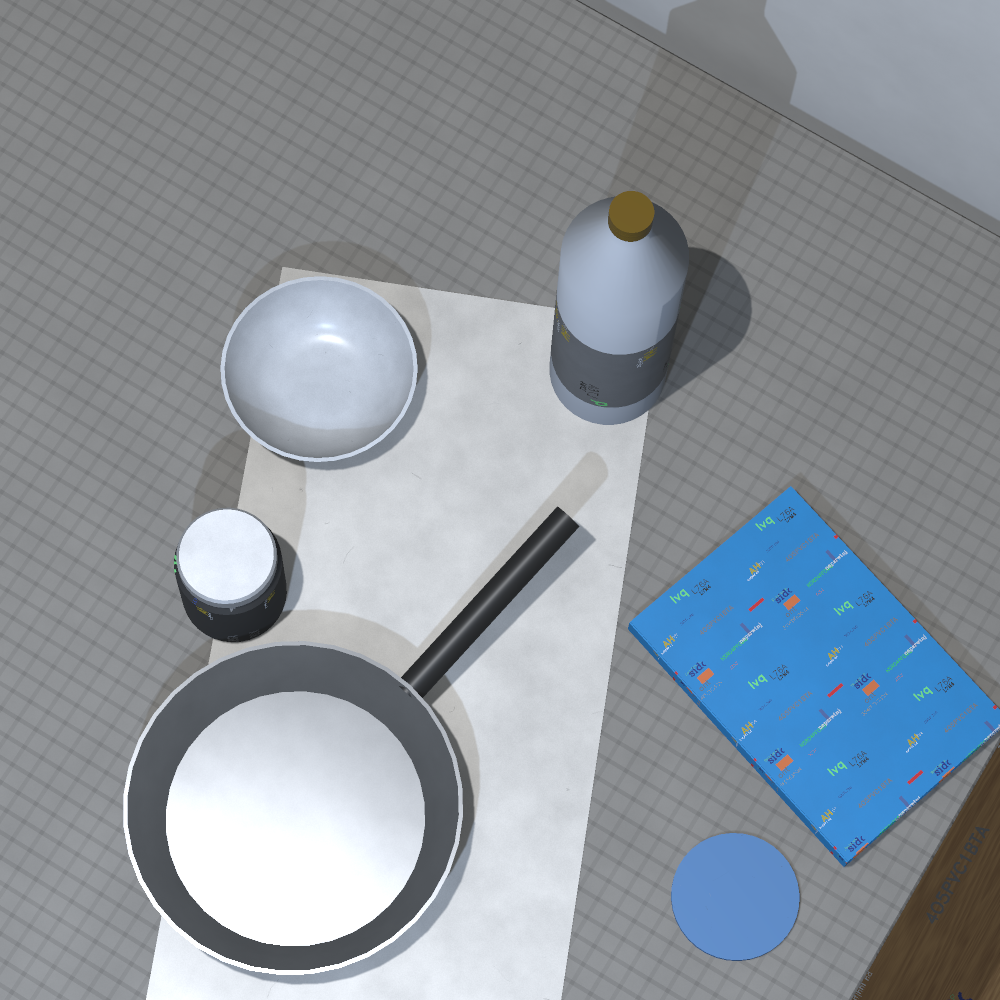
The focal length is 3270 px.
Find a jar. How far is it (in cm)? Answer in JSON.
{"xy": [230, 575], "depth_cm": 229.8}
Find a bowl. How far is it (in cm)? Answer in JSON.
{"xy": [319, 369], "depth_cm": 244.8}
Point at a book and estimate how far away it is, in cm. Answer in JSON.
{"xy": [817, 675], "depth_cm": 237.1}
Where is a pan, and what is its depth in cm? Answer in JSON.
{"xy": [307, 792], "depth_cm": 235.2}
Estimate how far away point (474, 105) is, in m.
2.52
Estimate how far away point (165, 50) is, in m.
2.53
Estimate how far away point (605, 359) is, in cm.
230.8
